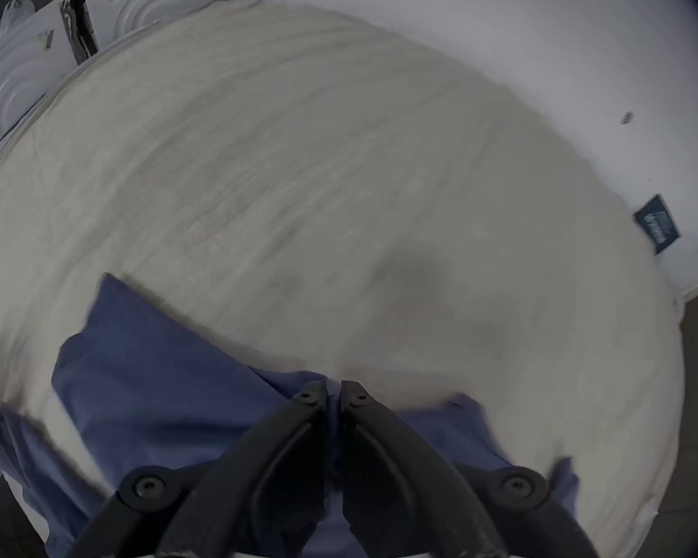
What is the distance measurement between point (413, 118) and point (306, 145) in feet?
0.44

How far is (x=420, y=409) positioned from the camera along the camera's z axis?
13.8cm

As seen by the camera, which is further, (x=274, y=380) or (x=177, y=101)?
(x=177, y=101)

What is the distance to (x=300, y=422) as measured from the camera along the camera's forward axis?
7.4 cm

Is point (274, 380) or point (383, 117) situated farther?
point (383, 117)

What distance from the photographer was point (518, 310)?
17.7 cm

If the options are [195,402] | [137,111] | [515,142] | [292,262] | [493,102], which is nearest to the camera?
[195,402]

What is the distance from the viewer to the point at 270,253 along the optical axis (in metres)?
0.16

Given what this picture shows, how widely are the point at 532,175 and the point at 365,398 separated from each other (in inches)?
13.18

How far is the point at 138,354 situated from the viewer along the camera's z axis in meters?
0.11

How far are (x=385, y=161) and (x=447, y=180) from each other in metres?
0.06

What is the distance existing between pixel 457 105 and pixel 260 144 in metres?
0.28

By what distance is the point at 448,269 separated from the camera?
6.99 inches

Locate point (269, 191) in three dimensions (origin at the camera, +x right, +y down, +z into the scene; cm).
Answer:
(-5.8, -6.5, 17.6)

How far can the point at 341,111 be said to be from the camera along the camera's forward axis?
228 millimetres

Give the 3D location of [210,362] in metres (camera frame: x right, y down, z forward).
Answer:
(-0.076, 0.047, 0.123)

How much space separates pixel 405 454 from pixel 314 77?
360 mm

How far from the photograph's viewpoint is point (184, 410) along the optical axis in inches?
4.30

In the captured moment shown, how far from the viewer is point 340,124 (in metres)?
0.22

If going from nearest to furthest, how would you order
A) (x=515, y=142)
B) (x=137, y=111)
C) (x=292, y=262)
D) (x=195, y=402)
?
(x=195, y=402) < (x=292, y=262) < (x=137, y=111) < (x=515, y=142)

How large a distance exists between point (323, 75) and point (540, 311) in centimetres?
35.4

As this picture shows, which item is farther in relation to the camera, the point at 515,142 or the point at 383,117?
the point at 515,142

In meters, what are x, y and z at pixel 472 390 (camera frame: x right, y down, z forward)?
(0.083, 0.074, 0.149)
